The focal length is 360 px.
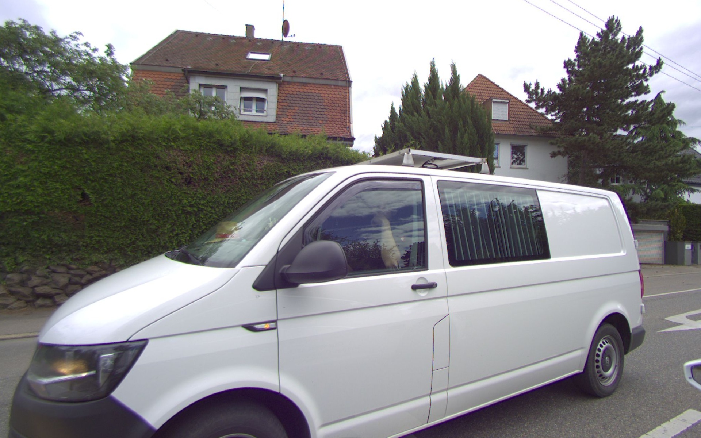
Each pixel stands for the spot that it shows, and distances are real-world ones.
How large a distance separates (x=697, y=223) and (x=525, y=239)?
2829 centimetres

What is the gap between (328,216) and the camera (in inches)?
79.6

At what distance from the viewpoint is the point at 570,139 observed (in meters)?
19.1

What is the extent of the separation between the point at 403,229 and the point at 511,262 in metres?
0.92

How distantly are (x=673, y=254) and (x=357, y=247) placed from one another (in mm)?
27090

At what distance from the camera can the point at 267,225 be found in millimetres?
1830

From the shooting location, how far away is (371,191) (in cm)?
236

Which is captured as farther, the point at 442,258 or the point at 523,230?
the point at 523,230

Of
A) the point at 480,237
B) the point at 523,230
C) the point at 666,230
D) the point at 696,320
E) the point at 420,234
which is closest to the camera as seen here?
the point at 420,234

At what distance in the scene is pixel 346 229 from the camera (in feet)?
10.8

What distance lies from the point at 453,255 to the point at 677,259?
26731 millimetres

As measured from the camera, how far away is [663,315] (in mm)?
6422

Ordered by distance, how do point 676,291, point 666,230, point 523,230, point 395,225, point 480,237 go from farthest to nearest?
point 666,230, point 676,291, point 523,230, point 480,237, point 395,225

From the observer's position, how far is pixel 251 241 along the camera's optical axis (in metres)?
1.72

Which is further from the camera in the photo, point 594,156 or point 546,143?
point 546,143

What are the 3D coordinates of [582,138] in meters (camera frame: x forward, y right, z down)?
(18.44, 11.78, -4.08)

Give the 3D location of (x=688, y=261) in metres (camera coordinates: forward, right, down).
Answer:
(21.47, 20.05, 2.29)

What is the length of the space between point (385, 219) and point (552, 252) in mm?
1533

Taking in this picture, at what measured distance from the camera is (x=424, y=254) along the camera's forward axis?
229cm

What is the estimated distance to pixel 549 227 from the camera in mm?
3057

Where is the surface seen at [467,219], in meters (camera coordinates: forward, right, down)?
(2.66, 0.84, -0.01)

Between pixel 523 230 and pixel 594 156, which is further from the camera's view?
pixel 594 156

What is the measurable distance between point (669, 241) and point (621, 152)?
22.1ft
